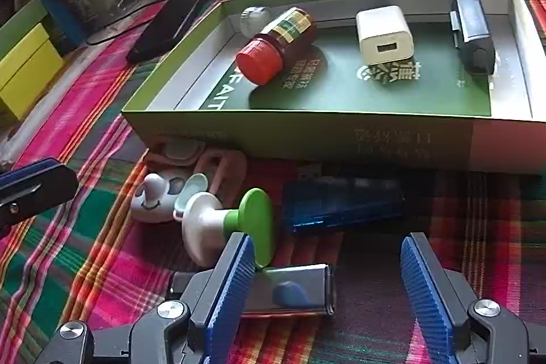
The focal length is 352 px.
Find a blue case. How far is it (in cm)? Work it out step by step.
Location: (342, 206)
Opposite edges: (281, 208), (401, 192)
Size in the image = sqrt((401 - 281)^2 + (208 - 192)^2) = 121 px
Physical size: about 5.2 cm
Depth = focal length * physical size / size in the image = 352 * 5.2 / 121 = 15.1 cm
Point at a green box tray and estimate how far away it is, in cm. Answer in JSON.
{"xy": [385, 134], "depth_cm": 14.7}
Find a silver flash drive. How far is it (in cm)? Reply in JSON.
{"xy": [293, 290], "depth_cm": 12.9}
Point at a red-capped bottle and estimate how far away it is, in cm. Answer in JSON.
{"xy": [273, 47], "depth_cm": 21.9}
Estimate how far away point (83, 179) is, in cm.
23.3
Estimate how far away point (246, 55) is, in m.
0.214
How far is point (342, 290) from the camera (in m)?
0.134
